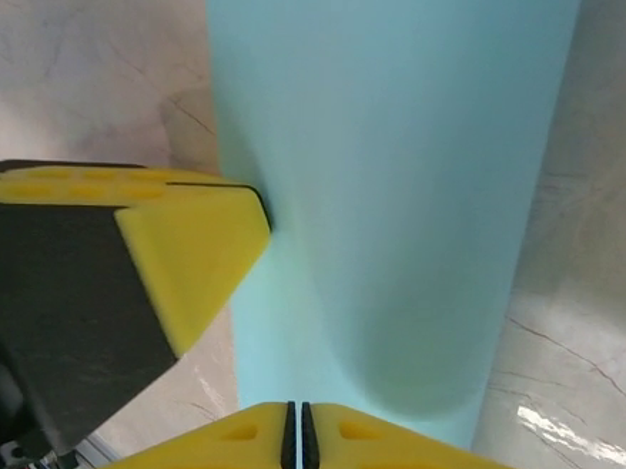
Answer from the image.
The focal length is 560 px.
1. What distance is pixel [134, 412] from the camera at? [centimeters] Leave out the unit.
26.8
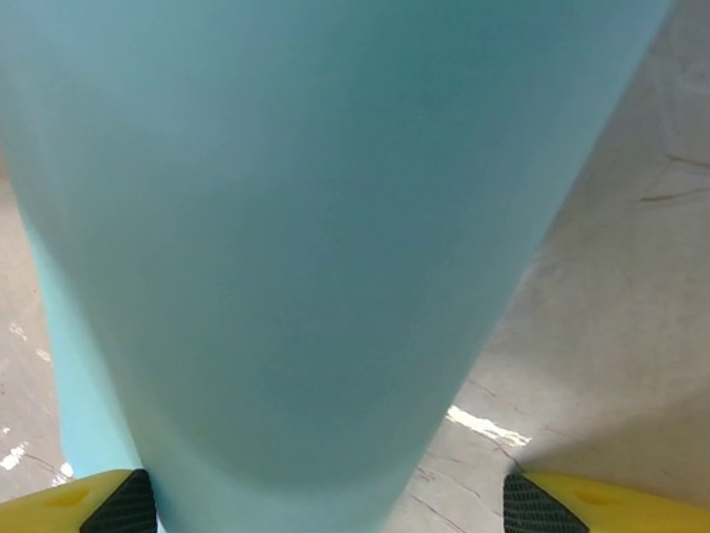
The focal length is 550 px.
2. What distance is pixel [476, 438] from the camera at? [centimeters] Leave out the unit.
8.9
